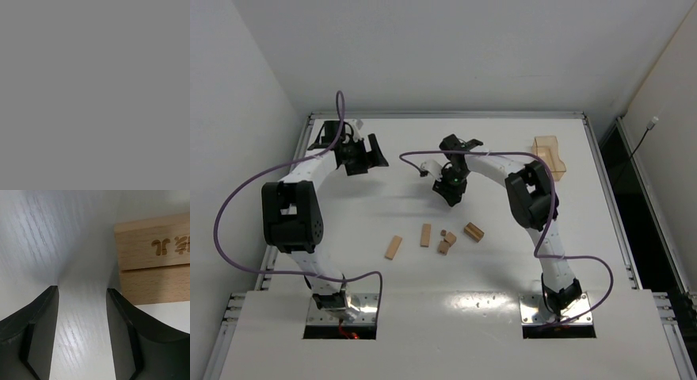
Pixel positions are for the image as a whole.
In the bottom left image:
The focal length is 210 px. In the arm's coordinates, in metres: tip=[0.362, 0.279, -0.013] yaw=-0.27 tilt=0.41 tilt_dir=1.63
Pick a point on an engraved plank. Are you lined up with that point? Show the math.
Engraved plank: at (188, 257)
Where the gripper would land: (81, 289)
Error right in the picture ~ 0.062 m
Error up in the picture ~ 0.037 m
Picture right, in the arm's axes = (cos(yaw), sin(yaw)) = (cos(-0.27), sin(-0.27)) = (0.964, -0.267)
Picture up, in the arm's axes = (-sin(yaw), cos(yaw)) = (0.267, 0.964)
Move = error right * picture right + error up * picture up = 0.062 * (0.964, -0.267) + 0.037 * (0.267, 0.964) = (0.070, 0.019) m
Target = tip + move = (0.362, 0.279) + (0.070, 0.019) = (0.432, 0.298) m
Distance to move = sqrt(0.070**2 + 0.019**2) = 0.073 m
Lined up (within 0.02 m)? 0.073 >= 0.02, so no
